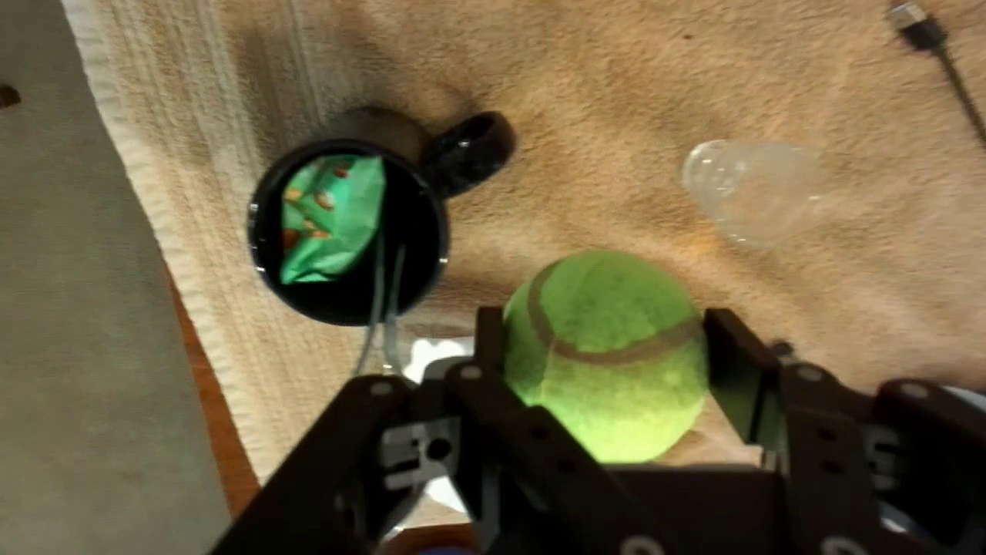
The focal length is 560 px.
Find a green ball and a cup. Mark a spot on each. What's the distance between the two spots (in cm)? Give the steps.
Green ball: at (609, 378), depth ≈ 13.9 cm
Cup: at (752, 190), depth ≈ 33.0 cm
Difference across the image ≈ 14.4 cm
Depth difference = 33.0 - 13.9 = 19.1 cm
Distance = √(difference across the image² + depth difference²) = √(14.4² + 19.1²) = 23.9 cm
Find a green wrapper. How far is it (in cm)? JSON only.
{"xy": [332, 220], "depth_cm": 24.3}
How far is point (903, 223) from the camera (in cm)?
34.9
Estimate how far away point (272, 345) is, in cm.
34.9
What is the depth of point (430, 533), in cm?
42.6
